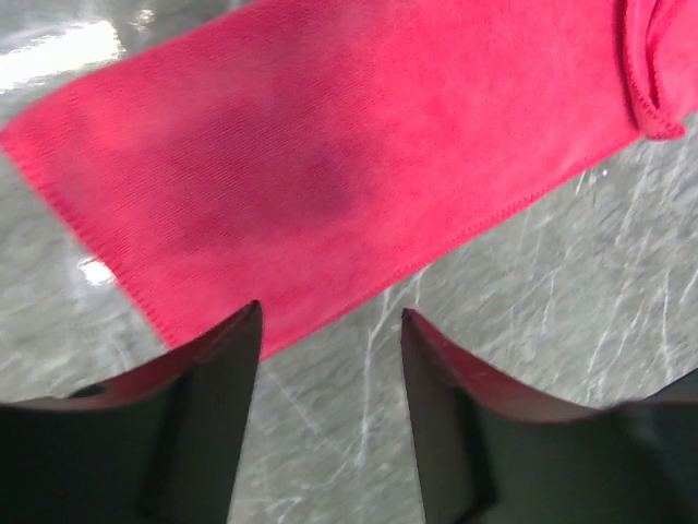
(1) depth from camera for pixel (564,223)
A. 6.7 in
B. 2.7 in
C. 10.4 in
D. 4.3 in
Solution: C.
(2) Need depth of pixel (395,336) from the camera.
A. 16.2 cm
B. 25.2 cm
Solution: B.
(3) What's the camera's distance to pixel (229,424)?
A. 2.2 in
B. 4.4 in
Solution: B.
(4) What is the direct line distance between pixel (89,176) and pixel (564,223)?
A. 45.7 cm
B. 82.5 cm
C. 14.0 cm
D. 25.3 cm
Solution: D.
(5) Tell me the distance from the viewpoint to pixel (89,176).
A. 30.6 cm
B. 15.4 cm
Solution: B.
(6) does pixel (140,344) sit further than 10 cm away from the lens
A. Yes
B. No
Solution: A.
